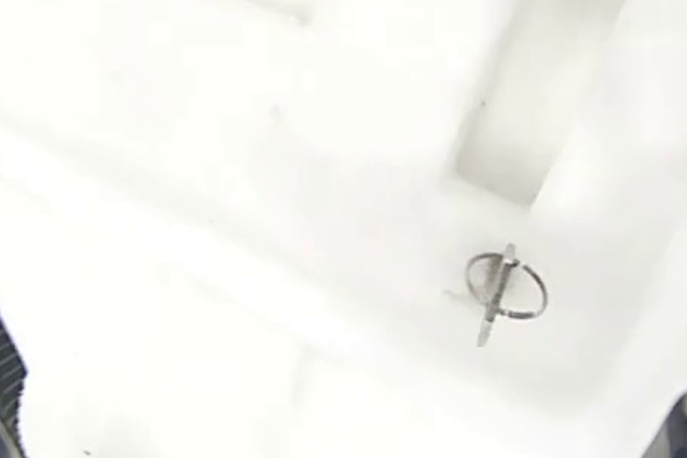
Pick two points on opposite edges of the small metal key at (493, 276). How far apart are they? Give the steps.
True span ≈ 2.0 cm
Opposite edges: (481, 251), (515, 319)
Span in pixels = √((515 - 481)² + (319 - 251)²) = 76 px
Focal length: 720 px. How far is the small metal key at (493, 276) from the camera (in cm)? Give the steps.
Depth = focal length · true span / span in pixels = 720 · 2.0 / 76 = 18.9 cm
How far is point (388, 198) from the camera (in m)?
0.195
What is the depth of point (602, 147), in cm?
17.2
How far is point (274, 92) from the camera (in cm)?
20.1
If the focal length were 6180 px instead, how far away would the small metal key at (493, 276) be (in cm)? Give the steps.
Depth = focal length · true span / span in pixels = 6180 · 2.0 / 76 = 162.6 cm
